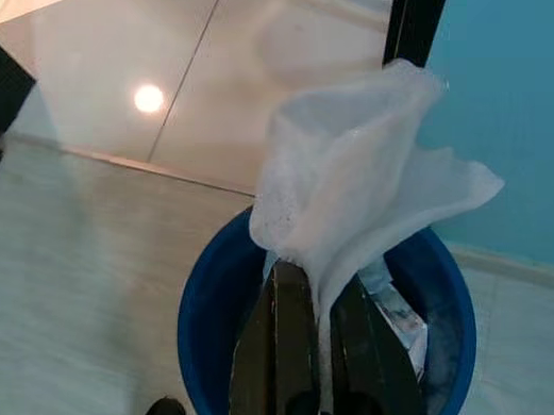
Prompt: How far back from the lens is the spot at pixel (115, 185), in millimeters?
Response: It's roughly 833mm from the lens.

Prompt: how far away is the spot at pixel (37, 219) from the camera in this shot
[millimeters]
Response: 831mm from the camera.

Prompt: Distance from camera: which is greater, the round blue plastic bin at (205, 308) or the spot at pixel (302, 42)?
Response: The spot at pixel (302, 42) is the farther one.

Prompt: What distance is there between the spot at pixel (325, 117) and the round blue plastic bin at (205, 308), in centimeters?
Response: Around 37cm.

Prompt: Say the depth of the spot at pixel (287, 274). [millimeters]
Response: Approximately 86mm.

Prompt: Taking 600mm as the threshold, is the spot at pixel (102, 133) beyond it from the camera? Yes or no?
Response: yes

